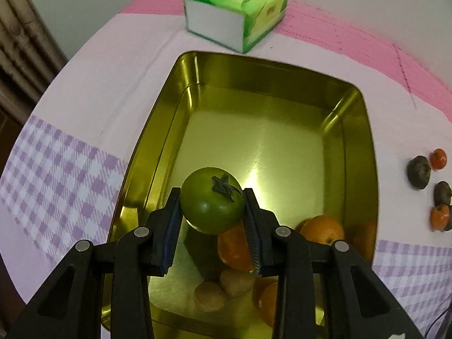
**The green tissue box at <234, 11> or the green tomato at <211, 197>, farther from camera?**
The green tissue box, it's more distant.

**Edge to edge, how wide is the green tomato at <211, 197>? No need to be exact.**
I'd put it at 0.03 metres.

